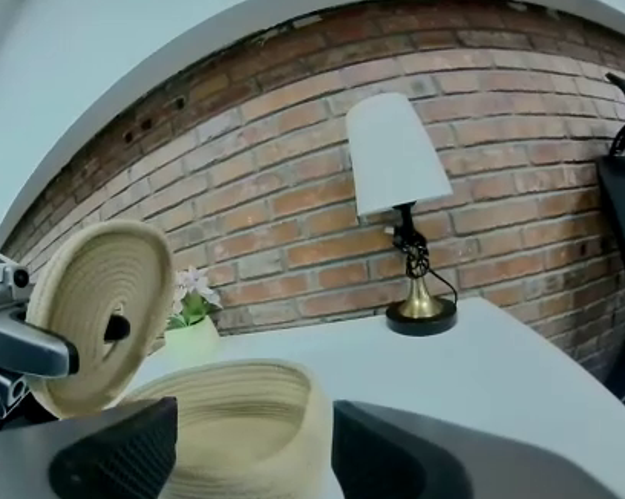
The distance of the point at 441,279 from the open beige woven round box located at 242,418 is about 0.398 m.
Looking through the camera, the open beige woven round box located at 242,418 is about 0.210 m away.
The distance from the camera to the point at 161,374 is 0.380 m.
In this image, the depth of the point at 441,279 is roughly 0.417 m.
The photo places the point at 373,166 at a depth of 0.375 m.
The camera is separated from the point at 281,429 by 0.197 m.
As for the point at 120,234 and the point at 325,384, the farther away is the point at 325,384.
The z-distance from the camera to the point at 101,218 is 0.566 m.
